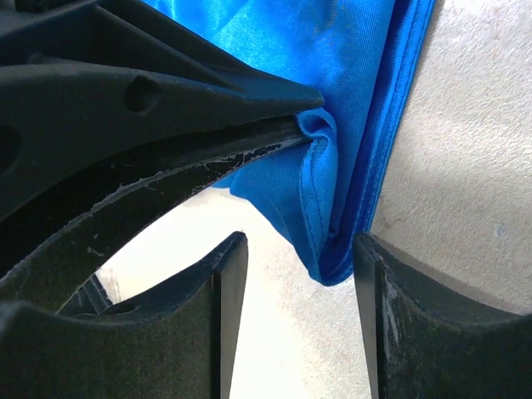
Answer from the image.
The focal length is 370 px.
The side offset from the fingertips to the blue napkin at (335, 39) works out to 0.5 inches to the right.
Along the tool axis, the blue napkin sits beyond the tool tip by 2.2 inches.
